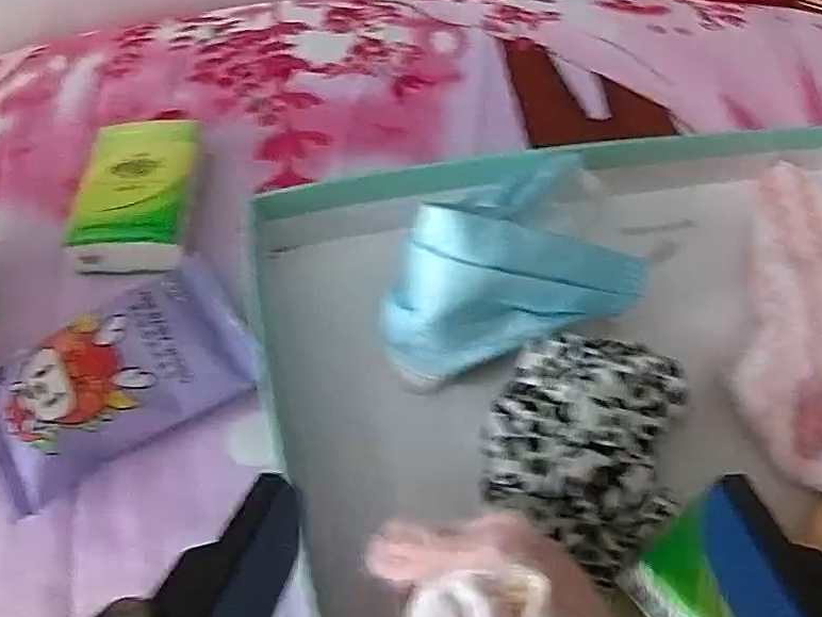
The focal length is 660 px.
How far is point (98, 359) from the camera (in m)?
0.180
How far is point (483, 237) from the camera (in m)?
0.165
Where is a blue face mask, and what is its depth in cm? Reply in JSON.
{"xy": [489, 282], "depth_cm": 16.8}
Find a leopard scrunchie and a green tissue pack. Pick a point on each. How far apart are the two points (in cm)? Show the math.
Leopard scrunchie: pixel (587, 421), depth ~ 16.6 cm
Green tissue pack: pixel (140, 193), depth ~ 21.2 cm
Gap in the image plane ~ 17.0 cm
Depth gap = 21.2 - 16.6 = 4.6 cm
Straight-line distance = sqrt(gap in the image plane**2 + depth gap**2) = sqrt(17.0**2 + 4.6**2) = 17.6 cm
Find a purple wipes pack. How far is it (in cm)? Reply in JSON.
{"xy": [108, 380], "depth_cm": 17.7}
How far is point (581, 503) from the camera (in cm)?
16.1
